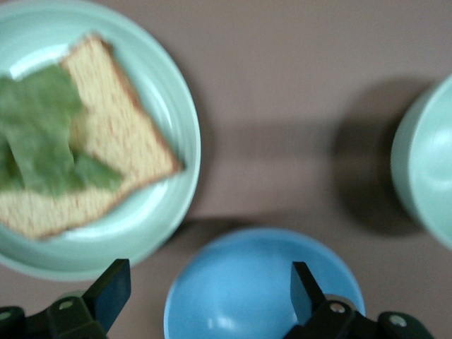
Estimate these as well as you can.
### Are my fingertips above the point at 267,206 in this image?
no

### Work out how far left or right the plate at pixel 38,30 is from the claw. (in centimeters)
left 12.9cm

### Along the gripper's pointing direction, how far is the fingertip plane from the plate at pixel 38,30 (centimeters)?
~4.9cm

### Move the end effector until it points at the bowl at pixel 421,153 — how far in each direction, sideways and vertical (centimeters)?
right 16.2cm, up 7.3cm

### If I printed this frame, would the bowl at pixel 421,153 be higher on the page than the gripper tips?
yes

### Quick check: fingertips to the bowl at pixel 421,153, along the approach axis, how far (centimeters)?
~5.5cm

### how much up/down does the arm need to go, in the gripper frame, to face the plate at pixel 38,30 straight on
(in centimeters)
up 16.3cm

